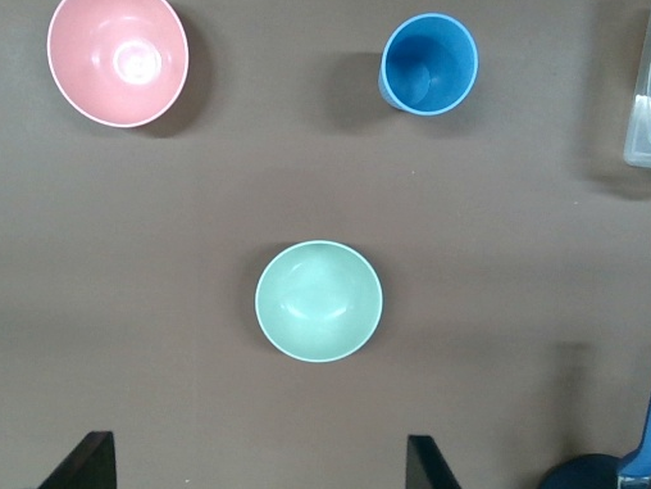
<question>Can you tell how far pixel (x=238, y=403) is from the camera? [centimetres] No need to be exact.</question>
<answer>around 60 centimetres</answer>
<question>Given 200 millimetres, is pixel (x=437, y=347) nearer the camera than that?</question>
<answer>no</answer>
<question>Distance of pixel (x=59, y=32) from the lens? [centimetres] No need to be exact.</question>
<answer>around 46 centimetres</answer>
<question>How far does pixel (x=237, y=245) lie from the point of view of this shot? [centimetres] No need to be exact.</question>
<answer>around 57 centimetres</answer>
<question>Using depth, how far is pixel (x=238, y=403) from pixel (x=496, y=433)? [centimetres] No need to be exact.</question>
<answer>around 33 centimetres</answer>
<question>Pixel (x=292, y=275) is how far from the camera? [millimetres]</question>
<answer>around 570 millimetres</answer>
